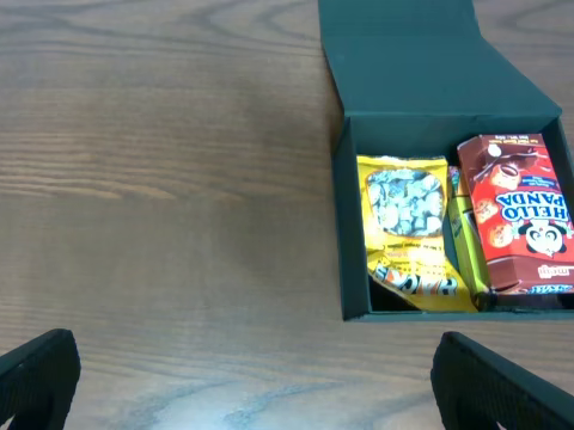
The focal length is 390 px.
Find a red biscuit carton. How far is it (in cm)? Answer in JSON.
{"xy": [531, 249], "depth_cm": 31.2}
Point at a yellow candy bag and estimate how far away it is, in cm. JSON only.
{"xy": [404, 184], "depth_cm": 38.1}
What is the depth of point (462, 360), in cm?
8.3
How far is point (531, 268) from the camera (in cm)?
30.7
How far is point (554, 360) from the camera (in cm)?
36.0
